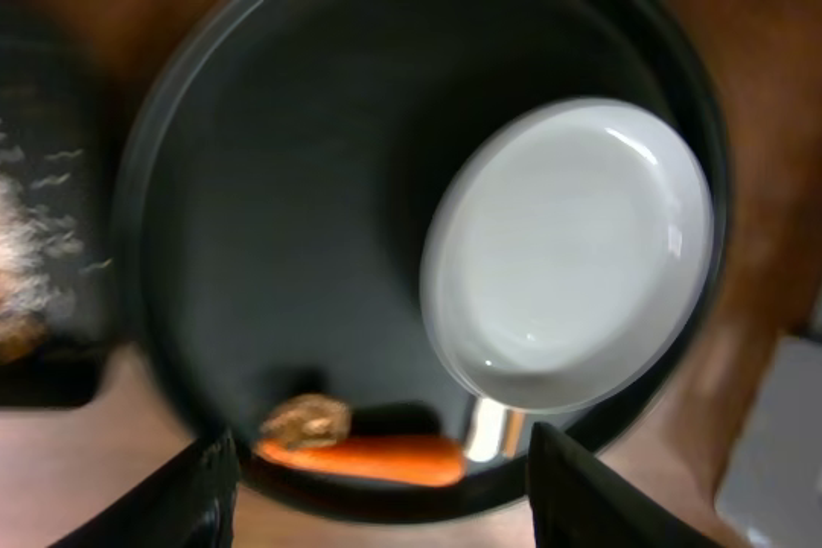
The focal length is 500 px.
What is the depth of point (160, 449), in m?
0.313
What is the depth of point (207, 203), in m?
0.270
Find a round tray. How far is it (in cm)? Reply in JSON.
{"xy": [326, 105], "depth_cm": 26.5}
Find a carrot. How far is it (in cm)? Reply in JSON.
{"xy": [407, 458], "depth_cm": 32.0}
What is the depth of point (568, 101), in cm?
27.7
